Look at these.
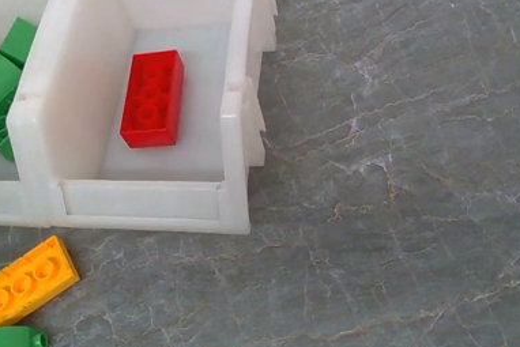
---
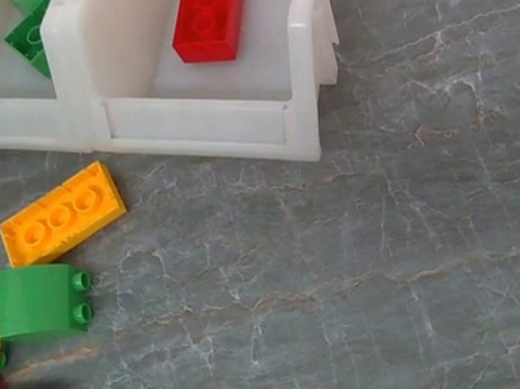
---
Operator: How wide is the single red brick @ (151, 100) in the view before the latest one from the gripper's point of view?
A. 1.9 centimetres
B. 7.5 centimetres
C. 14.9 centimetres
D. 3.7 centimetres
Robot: D
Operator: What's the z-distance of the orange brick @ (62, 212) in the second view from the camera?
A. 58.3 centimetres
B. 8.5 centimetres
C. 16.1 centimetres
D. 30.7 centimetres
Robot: D
